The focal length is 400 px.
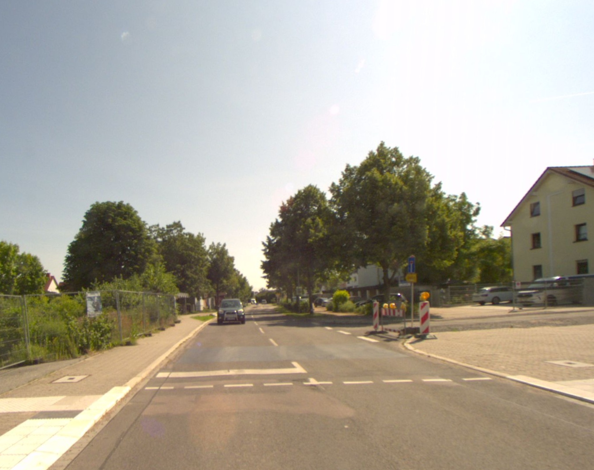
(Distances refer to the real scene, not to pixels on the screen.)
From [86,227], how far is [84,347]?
42.5 m

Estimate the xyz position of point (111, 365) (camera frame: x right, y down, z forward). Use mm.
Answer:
(-4829, 3318, 9330)

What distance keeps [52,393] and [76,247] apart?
46.5 m

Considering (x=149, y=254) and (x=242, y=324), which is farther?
(x=149, y=254)

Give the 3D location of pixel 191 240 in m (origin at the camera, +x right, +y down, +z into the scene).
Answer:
(-16.94, 0.80, 61.63)

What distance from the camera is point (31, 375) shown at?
8.38m

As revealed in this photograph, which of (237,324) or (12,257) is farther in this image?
(12,257)

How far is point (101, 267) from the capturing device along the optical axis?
43701 millimetres

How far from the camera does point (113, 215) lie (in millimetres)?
46045

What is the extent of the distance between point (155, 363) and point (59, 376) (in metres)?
2.45

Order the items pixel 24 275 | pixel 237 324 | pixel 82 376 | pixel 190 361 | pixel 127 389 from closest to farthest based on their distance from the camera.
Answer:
pixel 127 389 → pixel 82 376 → pixel 190 361 → pixel 237 324 → pixel 24 275

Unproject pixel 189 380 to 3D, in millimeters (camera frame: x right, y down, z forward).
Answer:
(-2256, 2983, 7724)

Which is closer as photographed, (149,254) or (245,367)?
(245,367)

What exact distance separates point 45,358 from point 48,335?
6.59 ft

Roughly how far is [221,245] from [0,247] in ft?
110

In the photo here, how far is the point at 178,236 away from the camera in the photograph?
57389mm

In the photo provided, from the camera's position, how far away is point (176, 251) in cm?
5547

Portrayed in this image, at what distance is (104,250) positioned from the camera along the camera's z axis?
43956 mm

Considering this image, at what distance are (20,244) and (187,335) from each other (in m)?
53.1

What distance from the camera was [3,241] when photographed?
5301 cm

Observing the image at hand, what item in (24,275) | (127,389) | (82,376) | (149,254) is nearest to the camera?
(127,389)

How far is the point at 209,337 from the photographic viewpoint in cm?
1733

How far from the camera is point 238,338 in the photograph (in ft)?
53.0
